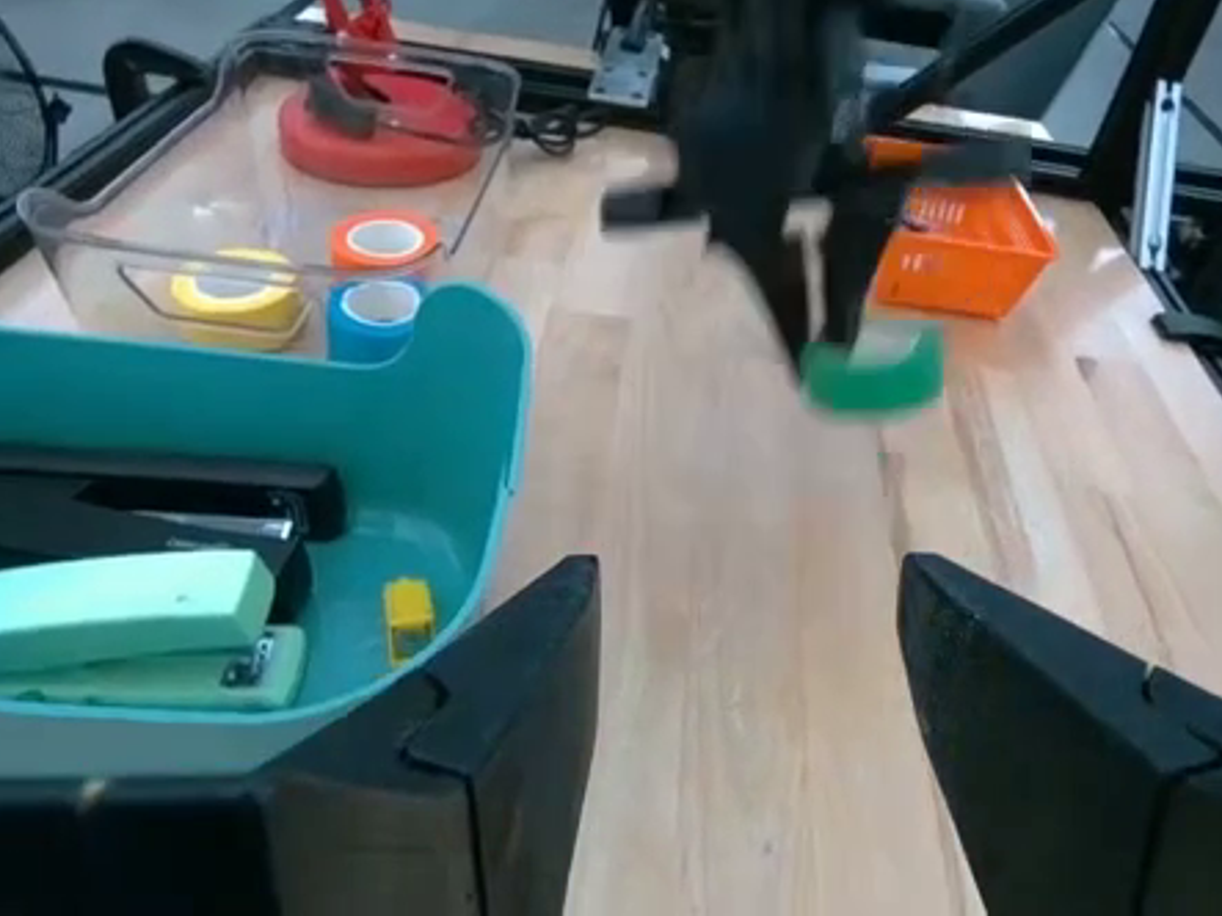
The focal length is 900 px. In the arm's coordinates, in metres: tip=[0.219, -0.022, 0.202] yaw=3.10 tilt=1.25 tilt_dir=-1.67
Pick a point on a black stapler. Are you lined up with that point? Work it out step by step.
Black stapler: pixel (122, 500)
Going straight down, the gripper lands: below the picture
Gap right in the picture ≈ -0.195 m
Gap up in the picture ≈ 0.176 m
Picture right, in the arm's axes = (cos(yaw), sin(yaw)) = (cos(3.10), sin(3.10)) = (-0.999, 0.042)
Picture up, in the arm's axes = (-sin(yaw), cos(yaw)) = (-0.042, -0.999)
Move = gap right × picture right + gap up × picture up = -0.195 × (-0.999, 0.042) + 0.176 × (-0.042, -0.999) = (0.187, -0.184) m
Goal = tip + move = (0.219, -0.022) + (0.187, -0.184) = (0.406, -0.206) m
Distance to move = √(0.187² + (-0.184)²) = 0.262 m
Lined up (within 0.02 m)? 0.262 ≥ 0.02, so no
